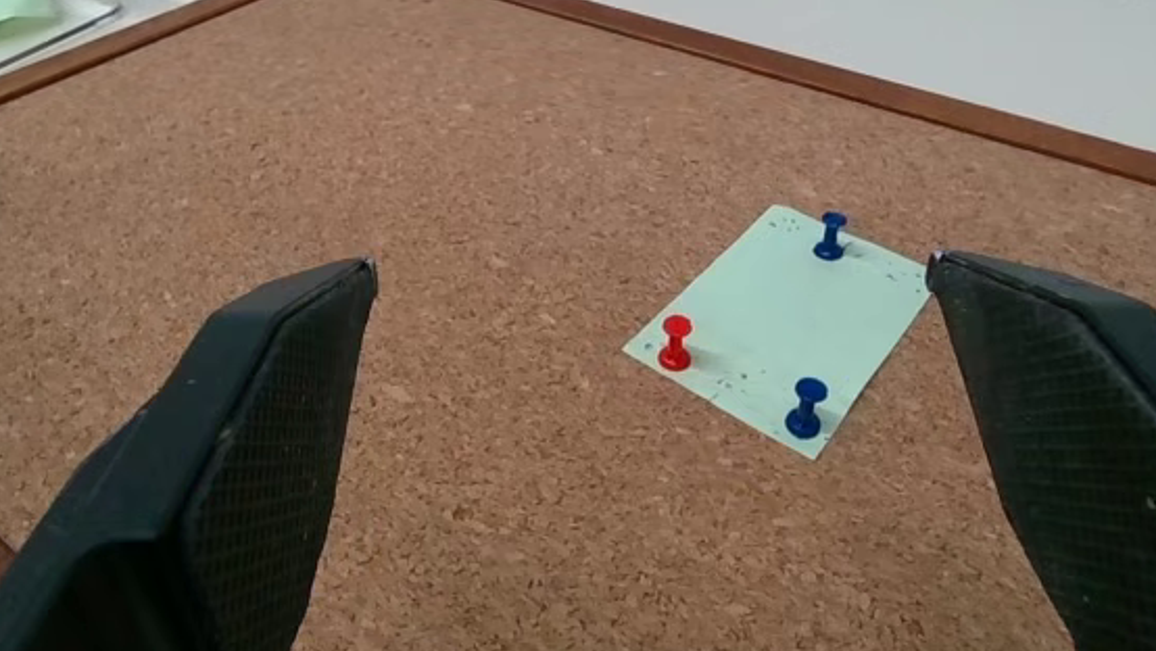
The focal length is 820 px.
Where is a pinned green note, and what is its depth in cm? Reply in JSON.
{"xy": [783, 326], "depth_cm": 20.1}
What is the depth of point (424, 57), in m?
0.318
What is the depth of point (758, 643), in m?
0.140
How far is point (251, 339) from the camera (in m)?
0.073
